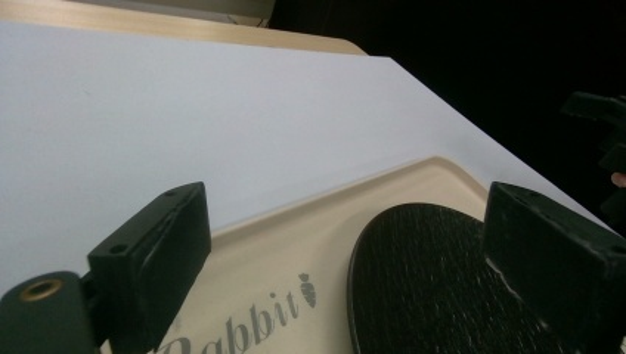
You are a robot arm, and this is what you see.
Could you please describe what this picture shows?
Open black gripper fingers are seen over a white tabletop, where a beige tray printed with the word "Rabbit" and a small carrot has a dark, rounded, textured object on it.

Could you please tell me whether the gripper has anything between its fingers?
The gripper's fingers are open and do not appear to be holding anything.

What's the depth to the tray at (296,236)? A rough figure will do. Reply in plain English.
In camera coordinates, the tray at (296,236) has a depth of 21 cm.

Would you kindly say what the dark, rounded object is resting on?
It is resting on a beige tray.

